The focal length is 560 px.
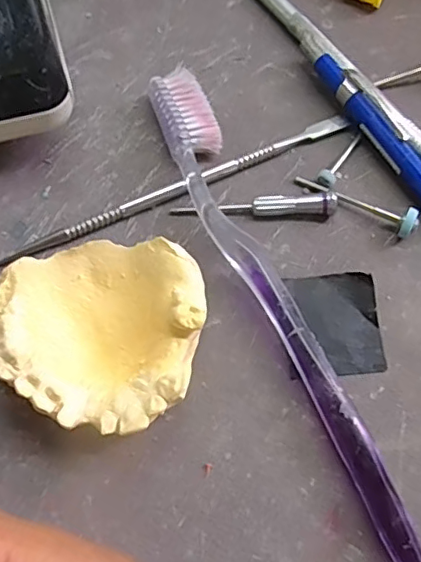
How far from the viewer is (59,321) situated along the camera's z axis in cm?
18.0

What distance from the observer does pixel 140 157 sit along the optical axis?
21.4cm

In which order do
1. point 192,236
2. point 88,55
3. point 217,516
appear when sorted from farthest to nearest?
point 88,55
point 192,236
point 217,516

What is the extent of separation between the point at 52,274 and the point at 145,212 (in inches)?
1.65

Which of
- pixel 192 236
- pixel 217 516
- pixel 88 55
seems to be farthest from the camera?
pixel 88 55

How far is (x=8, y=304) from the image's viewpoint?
0.566 feet

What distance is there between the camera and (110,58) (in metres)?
0.233

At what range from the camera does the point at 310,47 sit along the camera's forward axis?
0.733ft

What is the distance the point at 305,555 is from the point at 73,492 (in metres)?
0.070

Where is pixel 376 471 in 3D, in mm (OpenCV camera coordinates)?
(47, 54, 159)

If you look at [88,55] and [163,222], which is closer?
[163,222]

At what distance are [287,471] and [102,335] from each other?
72 millimetres

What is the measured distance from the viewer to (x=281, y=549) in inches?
6.38

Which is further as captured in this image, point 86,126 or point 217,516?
point 86,126

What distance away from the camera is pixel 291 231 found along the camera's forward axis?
20.3cm

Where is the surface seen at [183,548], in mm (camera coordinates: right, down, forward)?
(-8, 76, 162)

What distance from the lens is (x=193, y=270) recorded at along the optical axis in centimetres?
17.4

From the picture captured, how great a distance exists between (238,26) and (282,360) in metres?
0.148

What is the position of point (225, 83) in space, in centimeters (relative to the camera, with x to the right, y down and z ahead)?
(0.6, -8.1, 22.9)

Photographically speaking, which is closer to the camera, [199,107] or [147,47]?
[199,107]

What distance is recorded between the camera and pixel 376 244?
0.201m

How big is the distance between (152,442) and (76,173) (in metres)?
0.102

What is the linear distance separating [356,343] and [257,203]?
0.060 meters
